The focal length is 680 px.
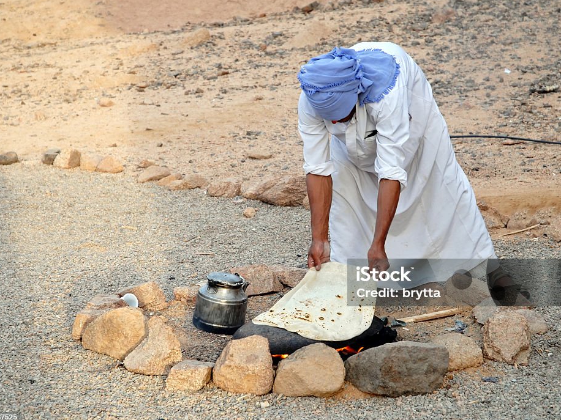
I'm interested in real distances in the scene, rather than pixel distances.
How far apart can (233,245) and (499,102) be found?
15.5ft

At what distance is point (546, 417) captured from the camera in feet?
8.97

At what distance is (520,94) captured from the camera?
8325 mm

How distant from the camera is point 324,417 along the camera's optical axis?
279 centimetres

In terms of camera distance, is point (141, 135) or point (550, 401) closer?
point (550, 401)

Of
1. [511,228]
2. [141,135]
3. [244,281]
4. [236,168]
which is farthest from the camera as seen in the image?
[141,135]

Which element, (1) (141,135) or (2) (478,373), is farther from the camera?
(1) (141,135)

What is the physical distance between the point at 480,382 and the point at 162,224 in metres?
3.07

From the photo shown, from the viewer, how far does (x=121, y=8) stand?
49.9 ft

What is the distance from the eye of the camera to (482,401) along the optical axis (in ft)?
9.36

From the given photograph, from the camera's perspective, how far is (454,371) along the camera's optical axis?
10.2 ft

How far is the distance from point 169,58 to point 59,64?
198cm

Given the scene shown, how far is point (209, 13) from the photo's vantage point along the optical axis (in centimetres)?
1472

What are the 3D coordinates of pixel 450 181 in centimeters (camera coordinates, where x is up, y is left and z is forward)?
(15, -91, 364)

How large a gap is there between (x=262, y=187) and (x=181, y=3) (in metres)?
10.7

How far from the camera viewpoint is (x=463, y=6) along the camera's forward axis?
36.3 feet

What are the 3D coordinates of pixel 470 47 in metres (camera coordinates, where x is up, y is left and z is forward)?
(2.34, -2.73, 9.80)

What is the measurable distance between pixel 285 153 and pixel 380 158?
13.4 feet

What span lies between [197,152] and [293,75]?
2939 millimetres

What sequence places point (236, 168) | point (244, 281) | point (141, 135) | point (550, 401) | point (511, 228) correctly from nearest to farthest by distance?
point (550, 401) < point (244, 281) < point (511, 228) < point (236, 168) < point (141, 135)

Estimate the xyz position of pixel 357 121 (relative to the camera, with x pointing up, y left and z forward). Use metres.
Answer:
(0.43, -0.37, 3.28)

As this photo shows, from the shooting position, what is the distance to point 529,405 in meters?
2.82
